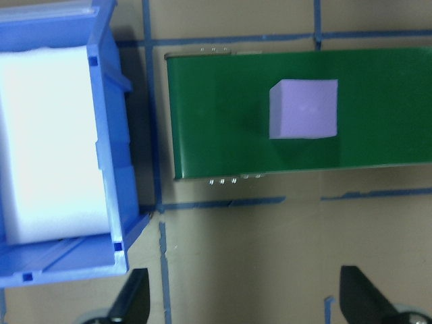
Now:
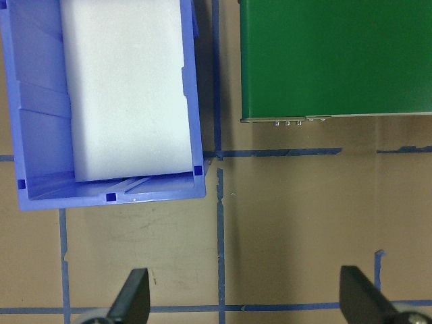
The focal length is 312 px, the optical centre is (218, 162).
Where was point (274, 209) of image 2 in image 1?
[219, 261]
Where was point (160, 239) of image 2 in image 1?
[104, 296]
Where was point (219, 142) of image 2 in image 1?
[160, 195]
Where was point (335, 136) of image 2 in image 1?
[278, 184]
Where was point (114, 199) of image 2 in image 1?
[31, 279]
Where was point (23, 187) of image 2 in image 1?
out of view
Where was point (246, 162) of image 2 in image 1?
[189, 214]
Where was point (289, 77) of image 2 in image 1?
[220, 135]
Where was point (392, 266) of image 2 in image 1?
[341, 313]
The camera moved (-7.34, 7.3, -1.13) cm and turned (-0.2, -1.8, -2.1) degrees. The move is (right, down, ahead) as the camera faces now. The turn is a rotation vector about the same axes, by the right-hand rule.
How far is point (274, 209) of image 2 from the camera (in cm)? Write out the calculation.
In image 1: (219, 261)
Lens distortion: small
Corrected for the turn = (219, 261) rotated by (0.2, 1.8, 2.1) degrees = (225, 260)
Disparity in y = 260 − 209 = 51 px
Pixels from centre = 260 − 162 = 98 px
Depth = (focal length × move down − pixels from centre × move ahead) ÷ disparity = (312 × 7.3 − 98 × (-1.13)) ÷ 51 = (2277.6 − (-110.74)) ÷ 51 = 2388.34 ÷ 51 = 46.8 cm
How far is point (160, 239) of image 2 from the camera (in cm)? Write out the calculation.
In image 1: (104, 296)
Lens distortion: small
Corrected for the turn = (104, 296) rotated by (0.2, 1.8, 2.1) degrees = (110, 289)
Disparity in x = 110 − 160 = -50 px
Pixels from centre = 110 − 218 = -108 px
Depth = (focal length × move right − pixels from centre × move ahead) ÷ disparity = (312 × (-7.34) − (-108) × (-1.13)) ÷ (-50) = (-2290.08 − 122.04) ÷ (-50) = -2412.12 ÷ (-50) = 48.2 cm
